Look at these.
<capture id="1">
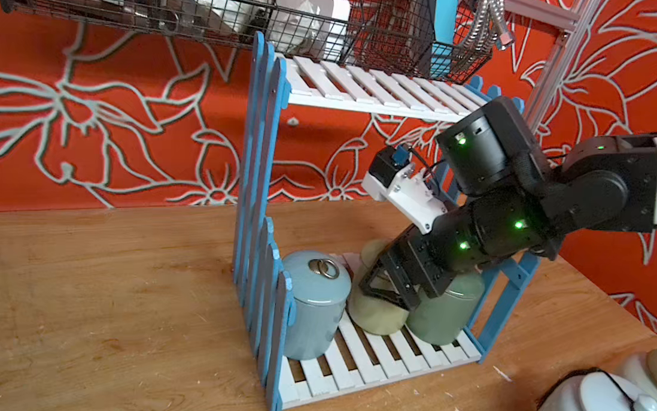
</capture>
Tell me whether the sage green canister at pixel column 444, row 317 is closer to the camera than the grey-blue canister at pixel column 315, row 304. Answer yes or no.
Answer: No.
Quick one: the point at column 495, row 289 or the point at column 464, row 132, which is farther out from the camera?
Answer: The point at column 495, row 289.
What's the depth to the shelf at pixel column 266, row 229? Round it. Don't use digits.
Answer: Thirty-seven centimetres.
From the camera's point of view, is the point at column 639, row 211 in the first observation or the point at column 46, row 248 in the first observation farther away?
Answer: The point at column 46, row 248 in the first observation.
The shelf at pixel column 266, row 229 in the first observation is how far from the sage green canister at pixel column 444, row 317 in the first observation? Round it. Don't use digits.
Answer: Twenty-five centimetres.
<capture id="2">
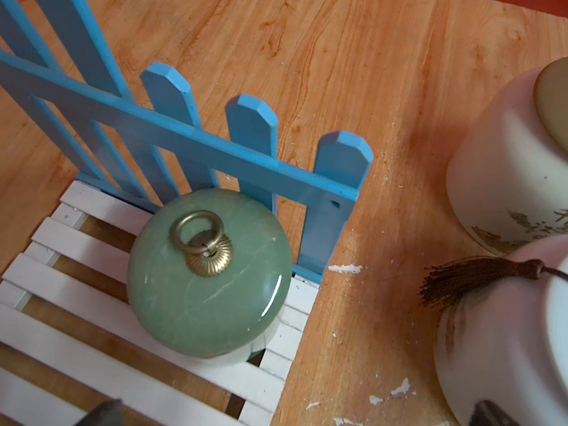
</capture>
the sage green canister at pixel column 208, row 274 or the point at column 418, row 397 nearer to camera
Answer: The sage green canister at pixel column 208, row 274.
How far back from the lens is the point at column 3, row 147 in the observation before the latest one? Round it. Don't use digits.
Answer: Fifty-four centimetres.
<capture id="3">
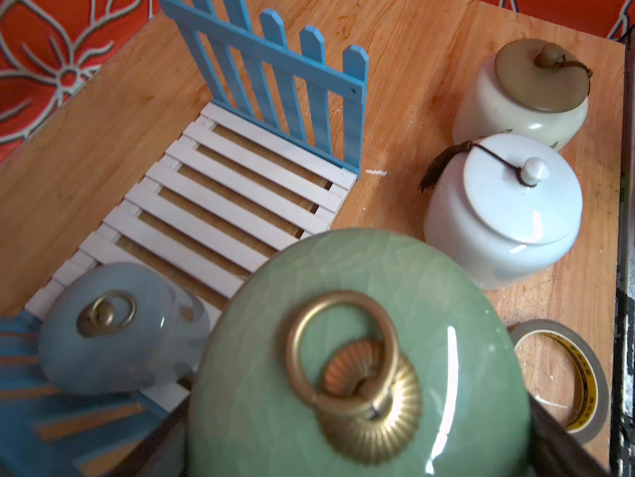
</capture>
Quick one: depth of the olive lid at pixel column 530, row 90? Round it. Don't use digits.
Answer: Twenty-eight centimetres.
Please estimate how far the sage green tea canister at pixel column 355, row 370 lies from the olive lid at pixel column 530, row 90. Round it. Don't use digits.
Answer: Thirty-four centimetres.
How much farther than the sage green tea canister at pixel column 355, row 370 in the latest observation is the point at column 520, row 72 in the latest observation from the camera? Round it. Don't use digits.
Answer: Twenty-two centimetres.
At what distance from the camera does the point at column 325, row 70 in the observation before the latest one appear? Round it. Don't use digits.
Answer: Thirty-seven centimetres.
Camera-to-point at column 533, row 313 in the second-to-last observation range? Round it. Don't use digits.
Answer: Sixteen centimetres.
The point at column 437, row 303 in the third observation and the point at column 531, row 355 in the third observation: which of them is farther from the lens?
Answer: The point at column 531, row 355 in the third observation.
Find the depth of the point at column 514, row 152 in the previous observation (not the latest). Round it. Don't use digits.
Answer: Twenty-three centimetres.
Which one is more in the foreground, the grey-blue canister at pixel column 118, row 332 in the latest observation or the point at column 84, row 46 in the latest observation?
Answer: The grey-blue canister at pixel column 118, row 332 in the latest observation.
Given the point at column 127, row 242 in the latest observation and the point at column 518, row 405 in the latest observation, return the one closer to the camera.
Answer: The point at column 518, row 405 in the latest observation.
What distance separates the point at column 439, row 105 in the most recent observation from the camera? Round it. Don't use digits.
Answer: Forty-one centimetres.
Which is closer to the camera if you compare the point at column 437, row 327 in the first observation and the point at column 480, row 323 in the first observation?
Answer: The point at column 437, row 327 in the first observation.
